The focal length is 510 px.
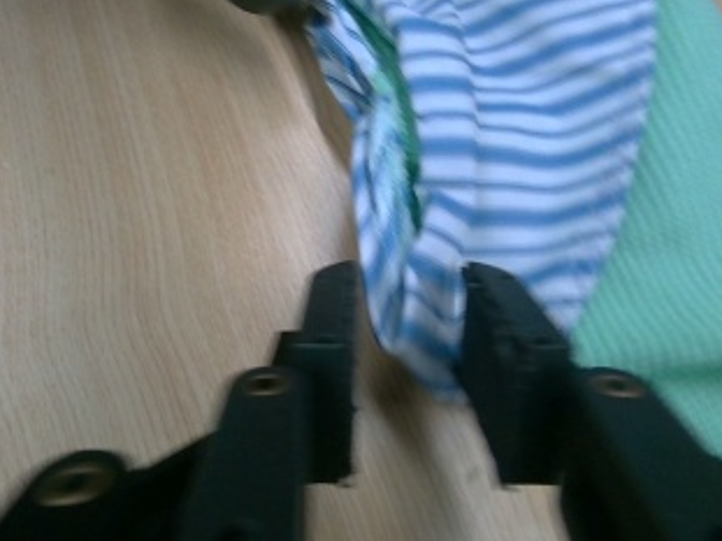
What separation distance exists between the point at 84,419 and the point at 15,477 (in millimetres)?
18

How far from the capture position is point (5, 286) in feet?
0.409

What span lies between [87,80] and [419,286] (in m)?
0.122

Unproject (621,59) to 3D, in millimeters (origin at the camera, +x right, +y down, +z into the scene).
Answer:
(63, -52, 122)

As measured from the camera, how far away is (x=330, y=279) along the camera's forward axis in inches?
3.51

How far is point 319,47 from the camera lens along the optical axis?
13.1 cm

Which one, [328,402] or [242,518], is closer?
[242,518]

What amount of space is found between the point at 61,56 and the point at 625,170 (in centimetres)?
16.0

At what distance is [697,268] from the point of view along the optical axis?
0.136 metres

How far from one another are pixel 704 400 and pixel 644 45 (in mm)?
87

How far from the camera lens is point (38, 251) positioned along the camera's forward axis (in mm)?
128

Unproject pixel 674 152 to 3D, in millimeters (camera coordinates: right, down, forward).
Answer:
(88, -33, 140)

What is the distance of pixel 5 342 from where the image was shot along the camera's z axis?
0.394 ft

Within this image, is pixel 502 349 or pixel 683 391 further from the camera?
pixel 683 391

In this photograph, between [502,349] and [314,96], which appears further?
[314,96]

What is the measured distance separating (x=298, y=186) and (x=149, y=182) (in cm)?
4.0

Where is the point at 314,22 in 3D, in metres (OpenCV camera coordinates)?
(-0.012, -0.066, 0.133)

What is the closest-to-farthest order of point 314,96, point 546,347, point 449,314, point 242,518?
point 242,518 < point 546,347 < point 449,314 < point 314,96

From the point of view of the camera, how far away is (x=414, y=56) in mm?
112

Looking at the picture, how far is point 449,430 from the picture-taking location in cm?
12.2

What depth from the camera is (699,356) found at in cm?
12.0

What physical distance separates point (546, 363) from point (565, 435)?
0.033ft

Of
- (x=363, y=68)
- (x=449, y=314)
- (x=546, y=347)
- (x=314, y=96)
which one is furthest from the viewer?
(x=314, y=96)
